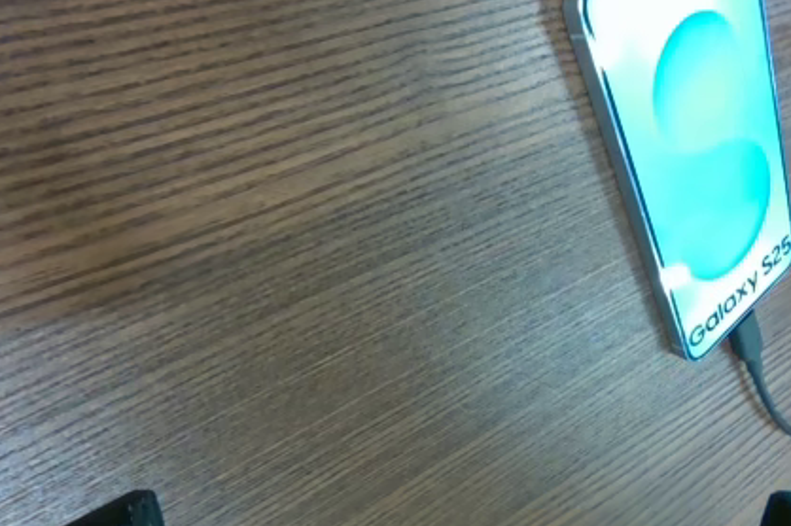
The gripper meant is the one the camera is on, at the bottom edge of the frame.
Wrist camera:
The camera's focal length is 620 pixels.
For the tool to point directly at the phone, does it move up or down in the camera picture? up
What advance is still needed to bring the fingertips level with the phone? (in inches) Digits only. 4.6
what's the side-to-side gap from the fingers to the phone
(in inches) right by 2.2
